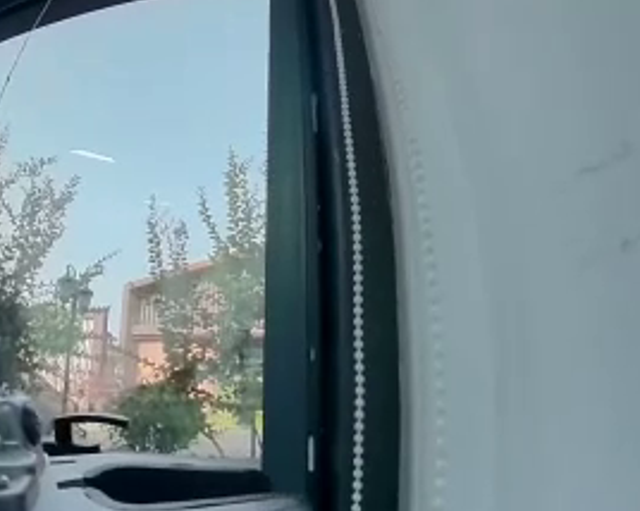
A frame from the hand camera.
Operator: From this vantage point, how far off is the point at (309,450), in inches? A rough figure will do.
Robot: Roughly 8 inches
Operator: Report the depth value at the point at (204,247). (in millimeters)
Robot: Roughly 464 millimeters
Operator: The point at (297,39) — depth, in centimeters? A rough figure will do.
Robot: Roughly 36 centimeters
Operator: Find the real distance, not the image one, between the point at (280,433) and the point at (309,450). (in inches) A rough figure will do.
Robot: Roughly 1 inch
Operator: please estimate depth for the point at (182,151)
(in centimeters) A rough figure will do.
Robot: Roughly 49 centimeters
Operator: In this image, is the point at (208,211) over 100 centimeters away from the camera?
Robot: No
